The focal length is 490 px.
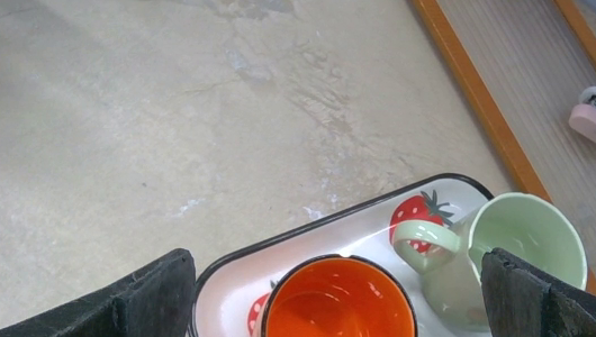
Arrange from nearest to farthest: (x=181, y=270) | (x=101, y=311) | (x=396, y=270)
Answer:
(x=101, y=311), (x=181, y=270), (x=396, y=270)

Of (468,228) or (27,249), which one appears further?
(27,249)

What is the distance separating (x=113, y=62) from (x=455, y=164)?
0.29m

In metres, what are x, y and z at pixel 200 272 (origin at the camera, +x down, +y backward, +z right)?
(0.074, -0.347, -0.068)

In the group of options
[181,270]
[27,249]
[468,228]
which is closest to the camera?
[181,270]

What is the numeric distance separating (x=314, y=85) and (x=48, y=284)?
25.1cm

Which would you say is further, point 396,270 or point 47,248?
point 396,270

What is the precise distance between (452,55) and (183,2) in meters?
0.24

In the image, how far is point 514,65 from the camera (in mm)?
479

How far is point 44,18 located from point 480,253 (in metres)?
0.38

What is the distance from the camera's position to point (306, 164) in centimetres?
39.7

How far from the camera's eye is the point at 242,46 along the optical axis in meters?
0.43

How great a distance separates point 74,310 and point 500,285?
102 mm

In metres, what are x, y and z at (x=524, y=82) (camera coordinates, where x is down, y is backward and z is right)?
(-0.086, -0.473, 0.225)

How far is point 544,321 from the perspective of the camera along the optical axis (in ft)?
0.32

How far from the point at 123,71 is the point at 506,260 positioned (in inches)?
13.71

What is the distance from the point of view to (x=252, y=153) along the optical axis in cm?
39.2

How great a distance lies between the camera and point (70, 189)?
354 mm

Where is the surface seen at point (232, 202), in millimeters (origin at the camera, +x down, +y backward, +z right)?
(26, -372, -48)

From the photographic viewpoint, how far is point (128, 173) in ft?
1.20

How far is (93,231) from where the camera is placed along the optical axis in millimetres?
345

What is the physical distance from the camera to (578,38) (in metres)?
0.50

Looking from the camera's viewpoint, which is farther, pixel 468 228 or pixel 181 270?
pixel 468 228
